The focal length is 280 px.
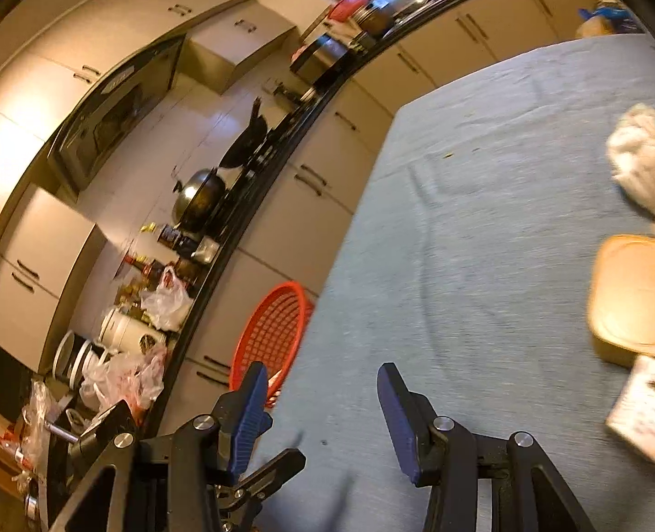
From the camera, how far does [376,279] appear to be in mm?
277

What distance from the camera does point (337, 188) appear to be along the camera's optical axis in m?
1.141

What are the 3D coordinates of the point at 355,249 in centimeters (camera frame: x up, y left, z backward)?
(2.0, -3.3, -33.6)

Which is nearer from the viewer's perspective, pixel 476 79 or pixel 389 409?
pixel 389 409

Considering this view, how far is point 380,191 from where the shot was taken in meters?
0.367

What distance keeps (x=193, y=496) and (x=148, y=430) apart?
89.5cm

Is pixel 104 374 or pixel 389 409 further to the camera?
pixel 104 374

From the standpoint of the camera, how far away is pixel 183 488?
0.044 m

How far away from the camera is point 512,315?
0.493 feet

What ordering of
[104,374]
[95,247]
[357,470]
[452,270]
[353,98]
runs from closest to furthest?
[357,470] < [452,270] < [104,374] < [95,247] < [353,98]

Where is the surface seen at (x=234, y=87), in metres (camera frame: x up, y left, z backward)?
(1.169, 0.577, -1.468)

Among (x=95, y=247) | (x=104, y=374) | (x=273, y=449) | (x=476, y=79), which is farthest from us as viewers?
(x=95, y=247)

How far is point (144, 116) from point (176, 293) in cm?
112.6

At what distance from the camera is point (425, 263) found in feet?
0.776

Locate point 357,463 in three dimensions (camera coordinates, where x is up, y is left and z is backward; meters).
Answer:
(-0.146, -0.024, -0.170)

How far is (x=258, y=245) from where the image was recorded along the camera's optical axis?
36.21 inches

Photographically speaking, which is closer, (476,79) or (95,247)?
(476,79)

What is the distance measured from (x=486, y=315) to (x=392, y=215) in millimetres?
177

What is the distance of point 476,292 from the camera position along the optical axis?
0.596 feet

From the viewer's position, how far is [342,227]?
1.131m

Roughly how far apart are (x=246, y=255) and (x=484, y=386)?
839 millimetres

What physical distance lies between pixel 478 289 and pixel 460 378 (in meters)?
0.065

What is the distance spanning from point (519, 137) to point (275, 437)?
405mm
